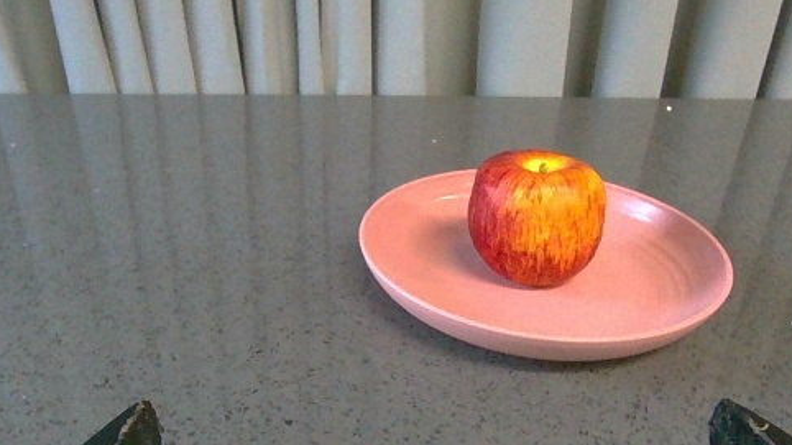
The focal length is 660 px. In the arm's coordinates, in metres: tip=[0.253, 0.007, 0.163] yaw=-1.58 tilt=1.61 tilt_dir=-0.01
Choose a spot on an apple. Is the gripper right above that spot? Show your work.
Apple: at (538, 214)
Where the gripper would land: below the image
Error right in the image ~ 0.077 m
Error up in the image ~ 0.216 m
Image right, in the arm's axes = (cos(yaw), sin(yaw)) = (cos(-1.58), sin(-1.58)) = (-0.009, -1.000)
Image up, in the arm's axes = (-sin(yaw), cos(yaw)) = (1.000, -0.009)
Move = error right * image right + error up * image up = 0.077 * (-0.009, -1.000) + 0.216 * (1.000, -0.009) = (0.215, -0.079) m
Target = tip + move = (0.253, 0.007) + (0.215, -0.079) = (0.468, -0.072) m
Distance to move = sqrt(0.215**2 + (-0.079)**2) = 0.229 m
Lined up (within 0.02 m)? 0.229 >= 0.02, so no
